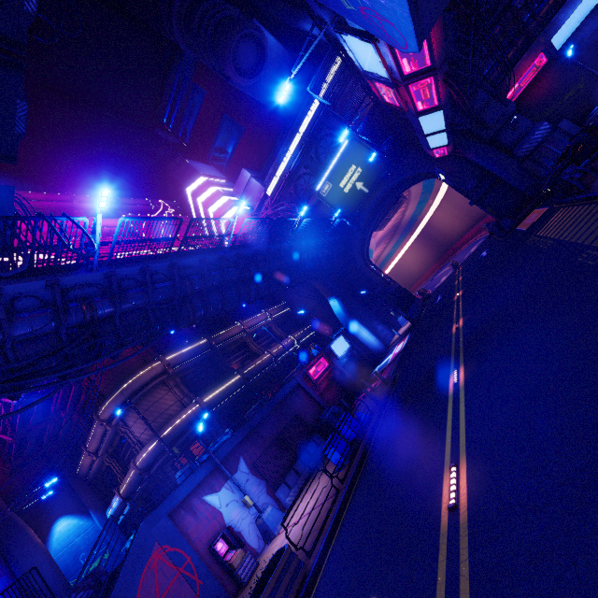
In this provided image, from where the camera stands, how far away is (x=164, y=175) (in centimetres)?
5622

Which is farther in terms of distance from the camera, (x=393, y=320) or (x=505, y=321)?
(x=393, y=320)

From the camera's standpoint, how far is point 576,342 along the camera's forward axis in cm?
660

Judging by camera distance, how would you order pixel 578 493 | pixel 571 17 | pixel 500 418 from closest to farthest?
pixel 578 493 < pixel 500 418 < pixel 571 17

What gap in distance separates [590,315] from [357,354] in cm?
2513

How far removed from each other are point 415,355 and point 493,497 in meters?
14.2

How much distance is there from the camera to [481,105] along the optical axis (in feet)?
84.2

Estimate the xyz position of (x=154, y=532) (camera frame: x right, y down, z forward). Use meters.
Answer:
(-5.78, 9.33, 11.97)

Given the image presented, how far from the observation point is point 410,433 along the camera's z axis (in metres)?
10.3

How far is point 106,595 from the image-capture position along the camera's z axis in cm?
1437

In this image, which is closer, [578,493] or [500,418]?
[578,493]

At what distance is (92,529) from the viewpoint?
993 inches

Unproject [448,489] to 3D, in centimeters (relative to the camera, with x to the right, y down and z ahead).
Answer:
(322, 408, 641)

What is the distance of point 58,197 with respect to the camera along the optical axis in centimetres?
3216

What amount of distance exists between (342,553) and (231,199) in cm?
4352

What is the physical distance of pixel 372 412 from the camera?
15.5m

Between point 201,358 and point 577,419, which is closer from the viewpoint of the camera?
point 577,419

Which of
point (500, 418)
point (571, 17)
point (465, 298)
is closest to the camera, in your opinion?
point (500, 418)

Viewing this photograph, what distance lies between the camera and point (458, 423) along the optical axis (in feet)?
26.8

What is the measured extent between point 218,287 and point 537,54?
33.1 metres

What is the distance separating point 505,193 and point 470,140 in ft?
19.7

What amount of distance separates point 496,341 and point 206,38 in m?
43.4

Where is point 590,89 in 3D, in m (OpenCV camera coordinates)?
(24.59, -17.73, 25.27)
